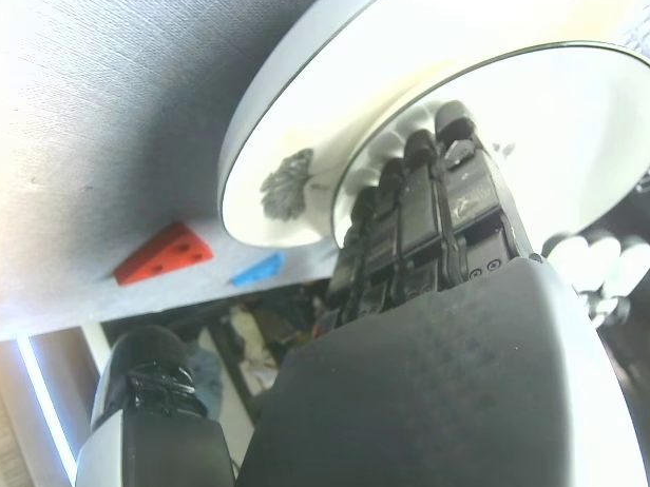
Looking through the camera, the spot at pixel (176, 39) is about 9.2 centimetres away.
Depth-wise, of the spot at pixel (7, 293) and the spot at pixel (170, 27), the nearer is the spot at pixel (170, 27).
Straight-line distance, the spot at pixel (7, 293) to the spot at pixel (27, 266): 2.5 centimetres.
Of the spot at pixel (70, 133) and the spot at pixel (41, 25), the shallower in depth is the spot at pixel (41, 25).
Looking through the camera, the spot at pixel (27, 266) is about 15.1 centimetres away.
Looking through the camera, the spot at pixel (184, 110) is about 11.5 centimetres away.
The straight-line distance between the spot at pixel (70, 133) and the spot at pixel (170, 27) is 4.2 centimetres.
